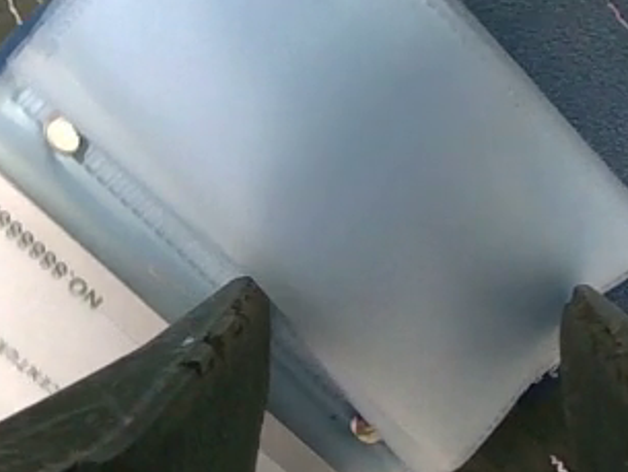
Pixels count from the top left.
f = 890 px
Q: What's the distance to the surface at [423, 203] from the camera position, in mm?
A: 145 mm
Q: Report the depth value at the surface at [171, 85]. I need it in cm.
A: 14.1 cm
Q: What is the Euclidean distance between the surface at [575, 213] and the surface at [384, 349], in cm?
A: 4.0 cm
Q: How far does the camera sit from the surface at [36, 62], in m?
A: 0.139 m
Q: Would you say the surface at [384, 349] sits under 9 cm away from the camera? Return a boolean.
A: False
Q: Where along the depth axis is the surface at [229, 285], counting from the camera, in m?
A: 0.142 m
